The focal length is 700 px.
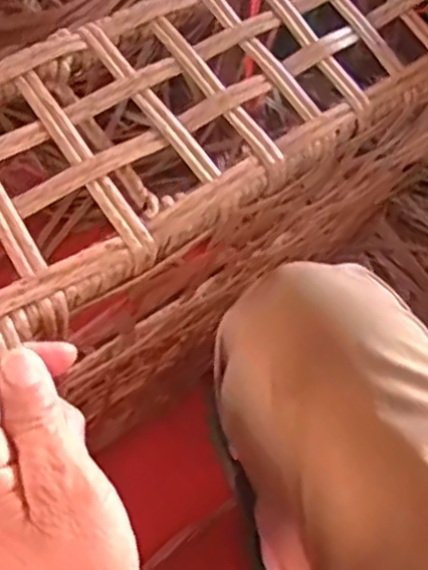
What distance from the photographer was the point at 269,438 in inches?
18.76

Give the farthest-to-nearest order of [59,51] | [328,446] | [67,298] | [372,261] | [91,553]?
1. [372,261]
2. [328,446]
3. [59,51]
4. [67,298]
5. [91,553]

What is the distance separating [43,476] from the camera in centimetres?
27.3

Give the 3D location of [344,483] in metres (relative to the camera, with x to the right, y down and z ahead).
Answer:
(0.077, 0.116, 0.434)

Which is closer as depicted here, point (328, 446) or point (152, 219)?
point (152, 219)

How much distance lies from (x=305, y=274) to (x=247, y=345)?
0.202 ft

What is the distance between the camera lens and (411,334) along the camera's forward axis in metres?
0.457

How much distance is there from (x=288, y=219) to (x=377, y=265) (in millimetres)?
700

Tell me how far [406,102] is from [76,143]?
7.52 inches

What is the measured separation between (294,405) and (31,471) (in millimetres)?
214

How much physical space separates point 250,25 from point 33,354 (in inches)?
8.65

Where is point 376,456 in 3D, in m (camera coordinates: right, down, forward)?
(0.095, 0.099, 0.426)

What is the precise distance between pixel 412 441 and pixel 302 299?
10.7 centimetres

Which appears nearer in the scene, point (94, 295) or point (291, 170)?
point (94, 295)

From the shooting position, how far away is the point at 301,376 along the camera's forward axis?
45.1cm

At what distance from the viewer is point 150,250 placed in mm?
328

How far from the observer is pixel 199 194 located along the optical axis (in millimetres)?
337

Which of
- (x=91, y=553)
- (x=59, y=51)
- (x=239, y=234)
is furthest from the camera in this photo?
(x=239, y=234)

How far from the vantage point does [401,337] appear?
1.467 feet

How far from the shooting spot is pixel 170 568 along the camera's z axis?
850 millimetres

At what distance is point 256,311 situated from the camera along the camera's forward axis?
1.562ft

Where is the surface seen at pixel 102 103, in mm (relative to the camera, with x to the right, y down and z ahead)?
(-56, -91, 345)

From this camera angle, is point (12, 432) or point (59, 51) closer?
point (12, 432)
